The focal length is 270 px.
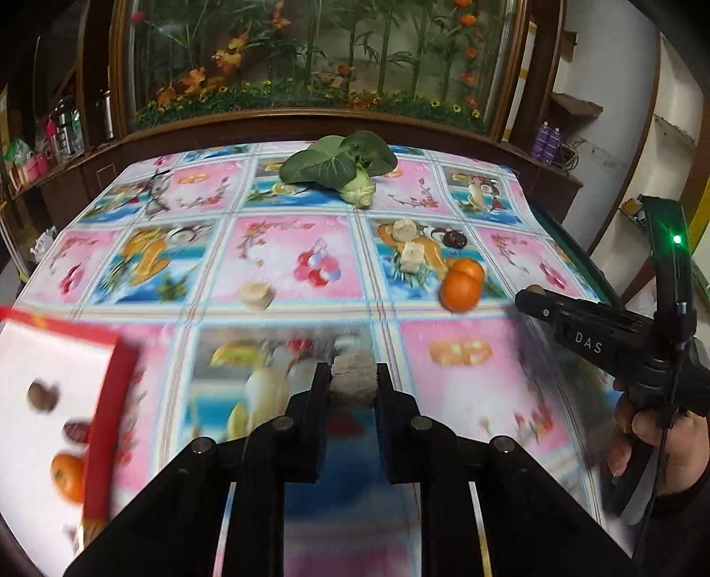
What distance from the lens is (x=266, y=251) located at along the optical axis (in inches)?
9.11

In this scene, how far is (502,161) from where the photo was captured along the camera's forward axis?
1022 mm

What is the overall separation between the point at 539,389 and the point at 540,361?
2.8 centimetres

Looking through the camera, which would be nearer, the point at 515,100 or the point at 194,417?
the point at 194,417

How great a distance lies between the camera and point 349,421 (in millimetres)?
142

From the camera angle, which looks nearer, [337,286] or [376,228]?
[337,286]

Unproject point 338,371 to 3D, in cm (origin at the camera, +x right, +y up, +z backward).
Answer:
(-0.5, -2.8, -10.6)

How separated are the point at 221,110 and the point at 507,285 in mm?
1155

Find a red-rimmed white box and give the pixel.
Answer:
(49, 377)

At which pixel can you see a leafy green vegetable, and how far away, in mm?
[341,162], 274 mm

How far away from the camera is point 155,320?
0.167 metres

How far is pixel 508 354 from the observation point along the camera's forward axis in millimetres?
183

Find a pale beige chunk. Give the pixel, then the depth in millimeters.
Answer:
[352,382], 100 millimeters

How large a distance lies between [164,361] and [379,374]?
142mm

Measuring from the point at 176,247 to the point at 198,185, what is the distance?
5.70 inches

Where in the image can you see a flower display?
(309, 65)

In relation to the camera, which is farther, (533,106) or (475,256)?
(533,106)

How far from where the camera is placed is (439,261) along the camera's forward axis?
9.84 inches

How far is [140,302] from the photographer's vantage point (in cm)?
17.6

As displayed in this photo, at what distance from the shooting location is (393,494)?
0.115 m

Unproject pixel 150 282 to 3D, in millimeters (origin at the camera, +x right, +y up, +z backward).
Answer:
(-175, 16, -191)
